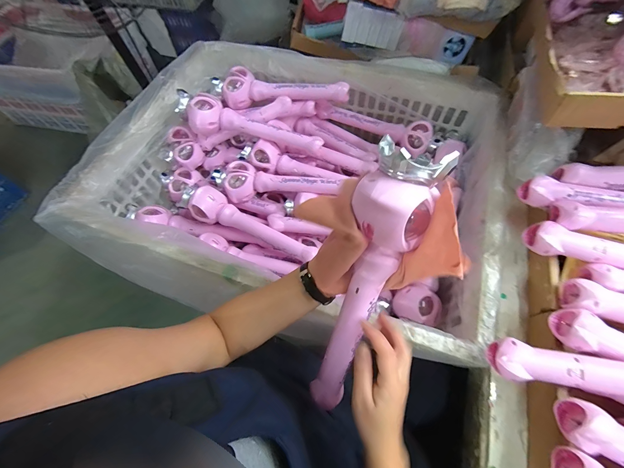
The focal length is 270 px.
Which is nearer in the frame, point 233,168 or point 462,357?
point 462,357

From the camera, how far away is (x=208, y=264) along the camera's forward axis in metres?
0.471

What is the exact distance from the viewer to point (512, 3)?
56.0 centimetres

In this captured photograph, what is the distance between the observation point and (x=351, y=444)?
1.337 ft

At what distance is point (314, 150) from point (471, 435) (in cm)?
63.0

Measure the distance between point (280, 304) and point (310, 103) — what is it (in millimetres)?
600

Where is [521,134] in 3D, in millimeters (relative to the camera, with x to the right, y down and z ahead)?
(380, -181, 488)

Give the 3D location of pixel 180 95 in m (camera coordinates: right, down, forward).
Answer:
(-0.312, -0.328, 0.637)

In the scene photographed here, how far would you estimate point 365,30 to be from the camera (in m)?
0.711

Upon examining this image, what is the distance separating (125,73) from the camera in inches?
42.31

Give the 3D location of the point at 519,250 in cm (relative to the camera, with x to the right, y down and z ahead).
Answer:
(37.0, 2.9, 47.8)

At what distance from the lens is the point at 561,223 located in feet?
1.326

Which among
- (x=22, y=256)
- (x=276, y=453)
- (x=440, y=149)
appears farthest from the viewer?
(x=22, y=256)

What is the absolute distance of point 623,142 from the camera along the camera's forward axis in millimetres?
452

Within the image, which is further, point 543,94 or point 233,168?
point 233,168

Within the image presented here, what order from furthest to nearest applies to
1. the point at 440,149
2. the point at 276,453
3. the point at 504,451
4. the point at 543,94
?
1. the point at 440,149
2. the point at 543,94
3. the point at 504,451
4. the point at 276,453

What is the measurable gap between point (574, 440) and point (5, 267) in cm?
185.6

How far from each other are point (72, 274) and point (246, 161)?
3.457 ft

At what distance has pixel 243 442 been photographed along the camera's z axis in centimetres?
24.0

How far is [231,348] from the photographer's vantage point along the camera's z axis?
0.369 meters

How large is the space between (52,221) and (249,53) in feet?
2.079

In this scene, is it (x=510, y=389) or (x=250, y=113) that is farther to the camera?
(x=250, y=113)

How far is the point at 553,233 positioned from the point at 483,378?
0.775ft
